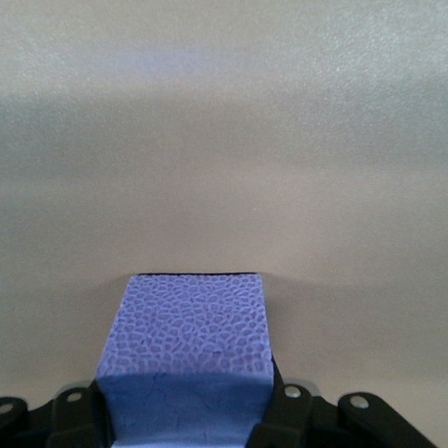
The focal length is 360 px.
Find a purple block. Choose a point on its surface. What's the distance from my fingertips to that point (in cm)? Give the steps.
Where the fingertips would meet: at (193, 357), depth ≈ 16.4 cm
Purple block: at (185, 369), depth ≈ 11.4 cm
Forward = object depth − fingertip depth = 11.4 − 16.4 = -5.0 cm
Right of the fingertips ≈ 0.0 cm
Down from the fingertips ≈ -1.4 cm
Distance = √(forward² + right² + down²) = √((-5.0)² + 0.0² + (-1.4)²) = 5.2 cm
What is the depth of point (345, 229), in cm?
16.0
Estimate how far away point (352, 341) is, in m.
0.18
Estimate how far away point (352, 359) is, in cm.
18.3
